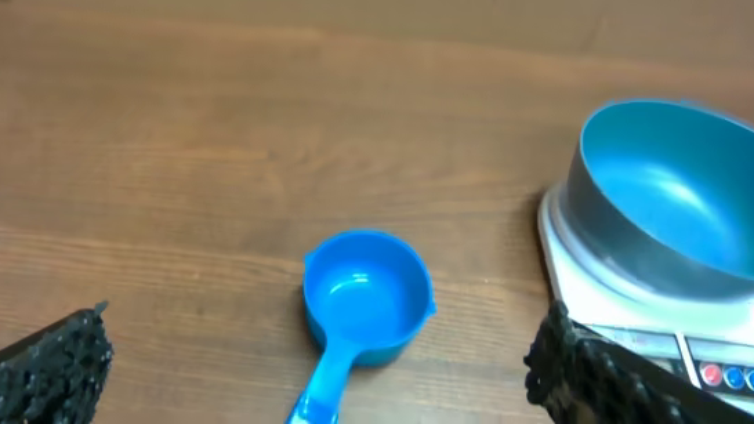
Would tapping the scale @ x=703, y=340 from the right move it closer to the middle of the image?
Yes
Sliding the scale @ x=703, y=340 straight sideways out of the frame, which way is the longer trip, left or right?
Left
